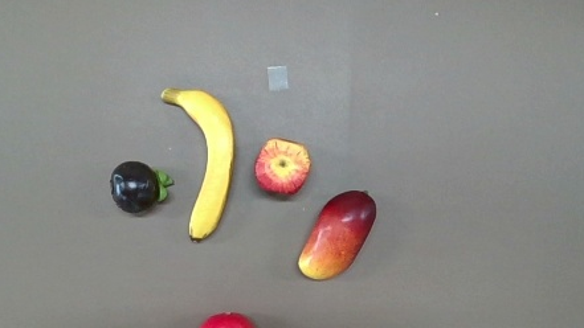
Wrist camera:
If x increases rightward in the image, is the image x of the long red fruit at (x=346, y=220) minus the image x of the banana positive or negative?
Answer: positive
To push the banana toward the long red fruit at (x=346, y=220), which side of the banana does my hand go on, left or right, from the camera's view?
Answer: left
